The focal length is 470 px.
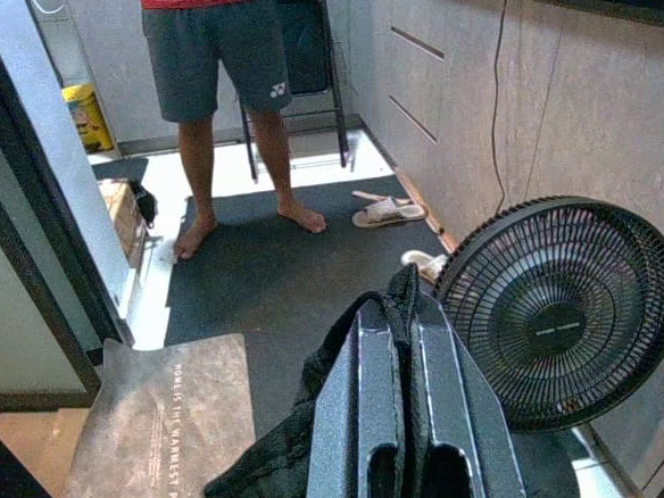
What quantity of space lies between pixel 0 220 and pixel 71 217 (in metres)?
0.18

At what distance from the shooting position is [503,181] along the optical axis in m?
1.04

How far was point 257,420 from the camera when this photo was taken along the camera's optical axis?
992 millimetres

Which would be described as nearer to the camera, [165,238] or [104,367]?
[104,367]

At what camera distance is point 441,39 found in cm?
120.2

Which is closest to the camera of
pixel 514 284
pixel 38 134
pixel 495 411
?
pixel 495 411

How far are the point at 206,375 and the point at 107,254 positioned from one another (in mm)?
372

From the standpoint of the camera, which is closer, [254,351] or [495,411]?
[495,411]

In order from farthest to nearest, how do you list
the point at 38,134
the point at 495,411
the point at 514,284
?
1. the point at 38,134
2. the point at 514,284
3. the point at 495,411

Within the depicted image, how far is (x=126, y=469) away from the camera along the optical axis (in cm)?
91.9

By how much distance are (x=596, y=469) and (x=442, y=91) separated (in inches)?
37.07

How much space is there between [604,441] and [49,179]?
1.16 metres

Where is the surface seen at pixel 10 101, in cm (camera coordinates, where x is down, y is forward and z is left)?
(-25.6, 80.7, 55.8)

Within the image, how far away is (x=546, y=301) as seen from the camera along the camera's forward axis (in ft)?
1.92

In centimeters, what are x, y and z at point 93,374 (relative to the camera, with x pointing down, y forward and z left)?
(26.5, 98.8, 50.3)

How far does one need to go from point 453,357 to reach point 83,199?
1103mm

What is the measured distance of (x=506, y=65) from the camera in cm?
94.8

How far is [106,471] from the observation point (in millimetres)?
915

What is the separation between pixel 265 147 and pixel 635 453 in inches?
45.80

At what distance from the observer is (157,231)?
1.54m

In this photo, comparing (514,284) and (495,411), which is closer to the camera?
(495,411)

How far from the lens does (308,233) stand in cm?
150.5

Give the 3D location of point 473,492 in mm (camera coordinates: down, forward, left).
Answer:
(34, 65, -20)
